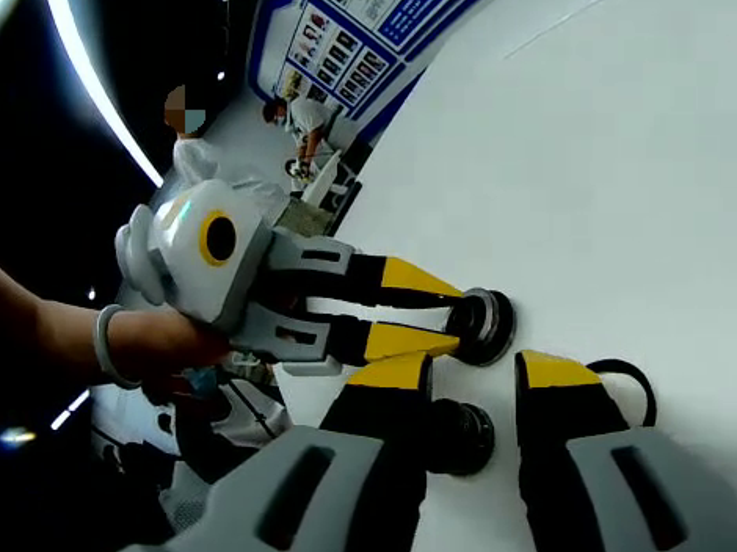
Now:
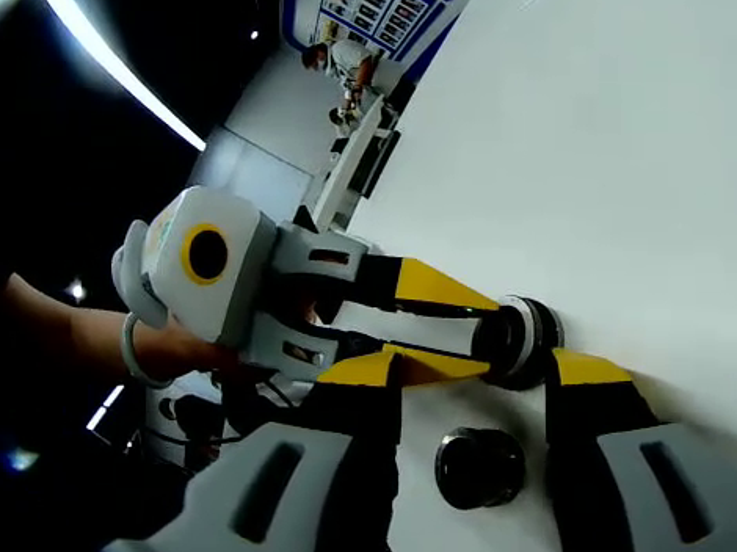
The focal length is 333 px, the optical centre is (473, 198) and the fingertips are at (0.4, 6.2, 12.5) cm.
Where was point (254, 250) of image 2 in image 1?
[256, 244]
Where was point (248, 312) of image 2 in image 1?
[244, 300]
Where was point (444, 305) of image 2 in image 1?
[421, 292]
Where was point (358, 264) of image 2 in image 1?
[348, 261]
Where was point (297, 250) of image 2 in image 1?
[290, 250]
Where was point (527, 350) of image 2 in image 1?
[486, 329]
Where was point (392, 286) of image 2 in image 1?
[379, 277]
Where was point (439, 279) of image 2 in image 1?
[417, 273]
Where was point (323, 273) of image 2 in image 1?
[316, 269]
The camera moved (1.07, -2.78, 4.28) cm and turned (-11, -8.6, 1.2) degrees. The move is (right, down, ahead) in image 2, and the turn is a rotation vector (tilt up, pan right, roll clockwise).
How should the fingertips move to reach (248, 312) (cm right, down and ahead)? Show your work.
In image 1: (244, 300)
Lens distortion: noticeable, but triangulation still works here
With the camera's turn undone = (244, 300) rotated by (11, 8.6, -1.2) degrees = (319, 231)
Parallax in y = 231 - 312 = -81 px
Pixels from centre = 231 - 198 = 33 px
Depth = (focal length * move down - pixels from centre * move ahead) / parallax = (333 * (-2.78) - 33 * 4.28) / (-81) = (-925.74 - 141.24) / (-81) = -1066.98 / (-81) = 13.2 cm
Right of the camera ≈ -11.3 cm
Down from the camera ≈ 5.8 cm
From the fingertips = (right, down, depth) - fingertips = (-11.3, 5.8, 13.2) - (0.4, 6.2, 12.5) = (-11.7, -0.4, 0.7) cm
Between the fingers? no
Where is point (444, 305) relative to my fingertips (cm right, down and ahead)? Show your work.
In image 1: (421, 292)
Lens distortion: small
With the camera's turn undone = (421, 292) rotated by (11, 8.6, -1.2) degrees = (474, 225)
Parallax in y = 225 - 305 = -80 px
Pixels from centre = 225 - 198 = 27 px
Depth = (focal length * move down - pixels from centre * move ahead) / parallax = (333 * (-2.78) - 27 * 4.28) / (-80) = (-925.74 - 115.56) / (-80) = -1041.3 / (-80) = 13.0 cm
Right of the camera = (x - centre x) * depth / focal length = (444 - 473) * 13.0 / 333 = -1.1 cm
Down from the camera = (y - centre y) * depth / focal length = (305 - 198) * 13.0 / 333 = 4.2 cm
From the fingertips = (right, down, depth) - fingertips = (-1.1, 4.2, 13.0) - (0.4, 6.2, 12.5) = (-1.5, -2.0, 0.5) cm
Between the fingers? no
